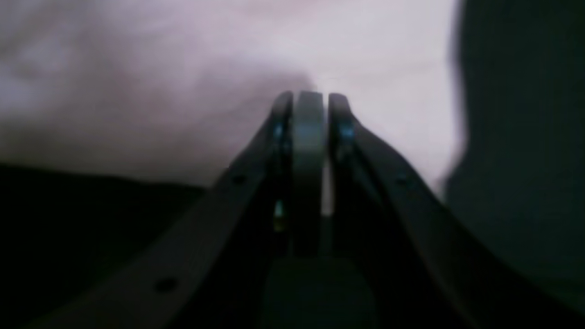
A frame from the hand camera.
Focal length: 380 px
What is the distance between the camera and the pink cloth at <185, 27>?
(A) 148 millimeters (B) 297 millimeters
(A) 148 millimeters

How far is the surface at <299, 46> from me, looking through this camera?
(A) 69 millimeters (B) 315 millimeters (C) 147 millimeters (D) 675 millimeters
(C) 147 millimeters

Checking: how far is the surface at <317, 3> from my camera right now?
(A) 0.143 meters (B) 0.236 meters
(A) 0.143 meters

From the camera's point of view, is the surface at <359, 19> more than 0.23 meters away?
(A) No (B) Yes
(A) No

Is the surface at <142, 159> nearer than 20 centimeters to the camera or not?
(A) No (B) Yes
(B) Yes

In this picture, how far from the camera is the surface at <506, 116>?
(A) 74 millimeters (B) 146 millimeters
(B) 146 millimeters

